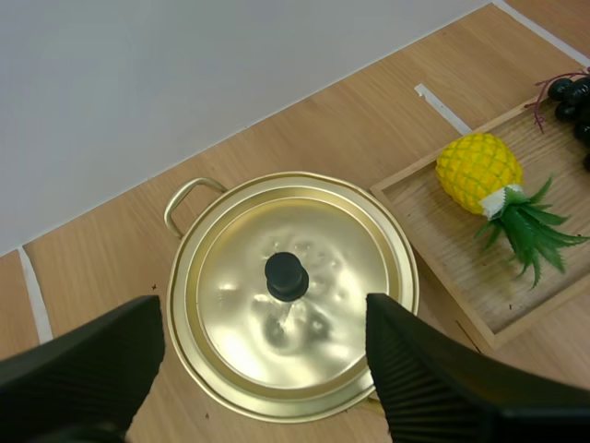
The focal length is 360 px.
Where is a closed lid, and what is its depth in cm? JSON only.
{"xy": [332, 268], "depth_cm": 24.2}
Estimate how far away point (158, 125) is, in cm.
33.6
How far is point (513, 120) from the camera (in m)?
0.343
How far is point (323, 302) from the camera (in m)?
0.232
